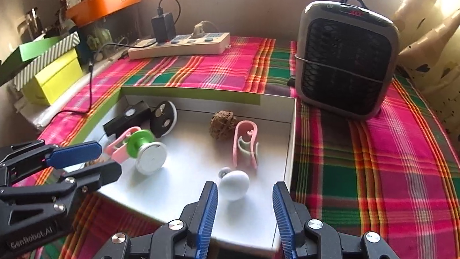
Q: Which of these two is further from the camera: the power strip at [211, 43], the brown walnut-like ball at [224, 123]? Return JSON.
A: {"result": "power strip"}
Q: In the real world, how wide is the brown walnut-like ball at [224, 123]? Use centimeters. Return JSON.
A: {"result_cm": 2.4}
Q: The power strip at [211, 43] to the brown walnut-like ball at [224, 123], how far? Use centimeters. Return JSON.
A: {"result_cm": 24.4}
